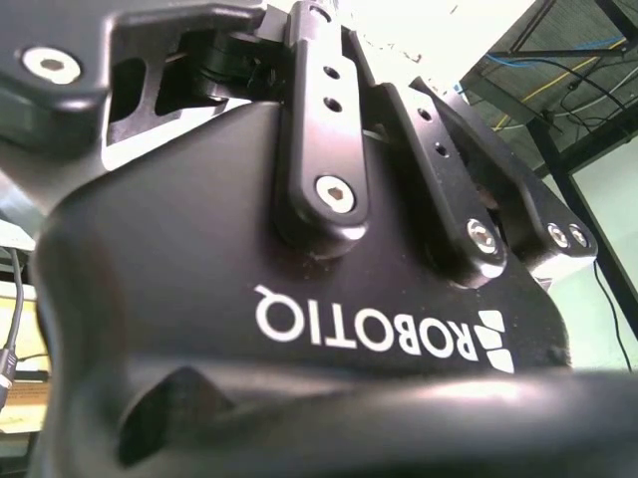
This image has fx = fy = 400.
what depth is the surface at (409, 117) at
[A] 0.11 meters [B] 0.17 meters [C] 0.26 meters [D] 0.07 meters

A

what depth is the surface at (534, 102) at
[A] 0.76 meters [B] 1.32 meters

B

what depth is the surface at (544, 240) at
[A] 0.11 meters [B] 0.22 meters

A

